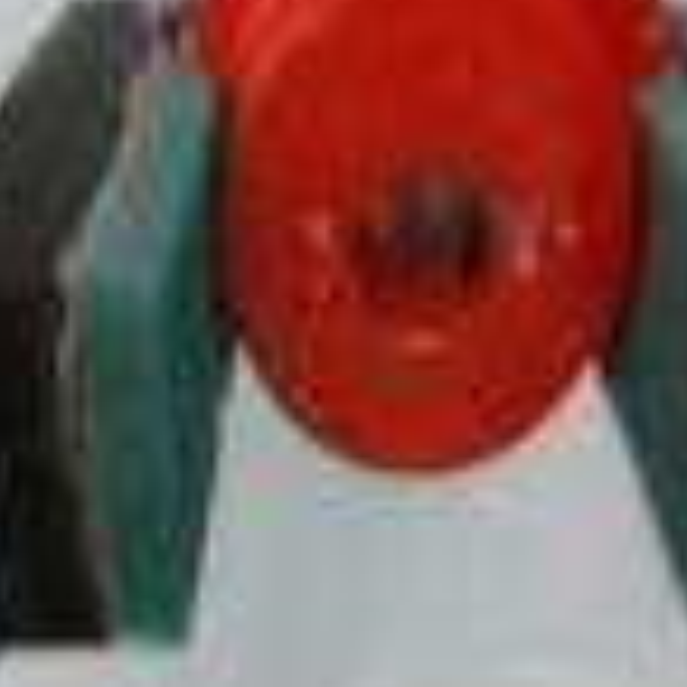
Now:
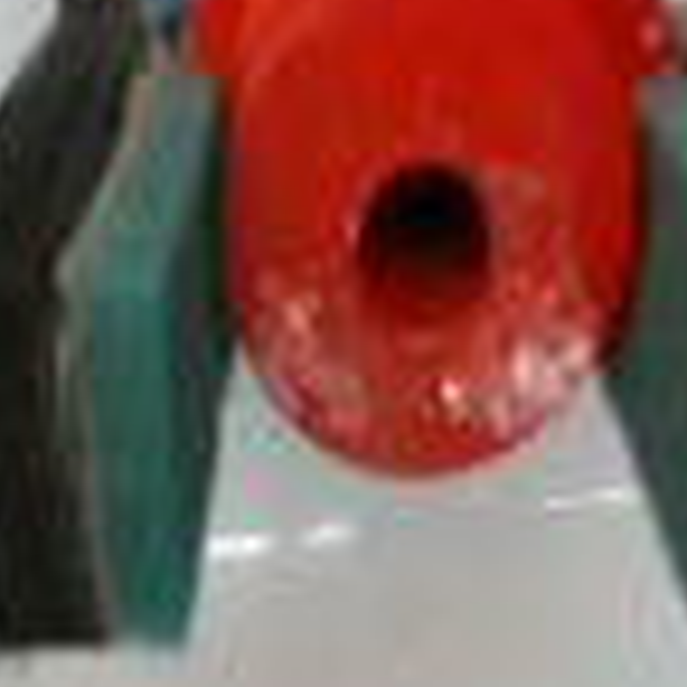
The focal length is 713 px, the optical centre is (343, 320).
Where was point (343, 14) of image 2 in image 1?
moved
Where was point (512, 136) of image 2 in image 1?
moved
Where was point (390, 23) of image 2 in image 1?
moved
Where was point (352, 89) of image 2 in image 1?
moved
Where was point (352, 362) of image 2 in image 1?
moved
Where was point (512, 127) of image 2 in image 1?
moved
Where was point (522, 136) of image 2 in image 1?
moved
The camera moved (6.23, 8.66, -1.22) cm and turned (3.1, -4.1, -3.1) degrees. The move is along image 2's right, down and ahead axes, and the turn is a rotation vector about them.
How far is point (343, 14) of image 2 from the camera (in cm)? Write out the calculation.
Same point in image 1: it moved, so can't triangulate
Depth ≈ 8.1 cm
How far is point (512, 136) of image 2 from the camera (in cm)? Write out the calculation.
Same point in image 1: it moved, so can't triangulate
Depth ≈ 8.6 cm
